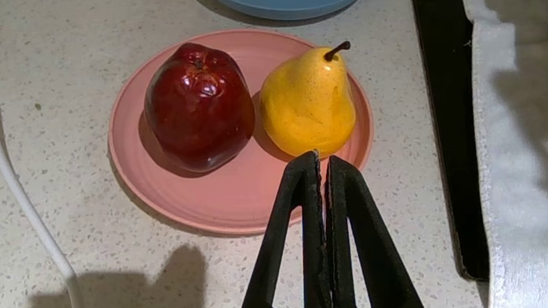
[request] Estimate the distance from the camera to the point at 279,6.
A) 82.9 cm
B) 47.9 cm
[reply] B) 47.9 cm
[request] How far does the pink plate at 233,193 sit from the point at 238,133?
A) 2.6 cm
B) 9.0 cm
C) 1.4 cm
D) 4.9 cm
[reply] D) 4.9 cm
[request] What is the depth value of the point at 99,5?
A) 47.4 cm
B) 133.9 cm
C) 67.0 cm
D) 94.7 cm
[reply] A) 47.4 cm
[request] Measure the straight-line distance from the point at 279,6 to the point at 303,16.
A) 3.2 cm
B) 1.6 cm
[reply] A) 3.2 cm
[request] How far into the scene is the pink plate at 233,193, counting from the camera?
A) 65.4 cm
B) 34.6 cm
[reply] B) 34.6 cm
[request] Tell me how far into the scene the point at 129,215 sits, measured from the camera.
A) 23.8 cm
B) 16.9 cm
C) 33.6 cm
[reply] C) 33.6 cm
[request] the point at 303,16 vs the point at 228,102, which is further away
A) the point at 228,102
B) the point at 303,16
[reply] B) the point at 303,16
[request] The point at 238,133 is how far from the camera?
A) 32.3 cm
B) 15.2 cm
[reply] A) 32.3 cm
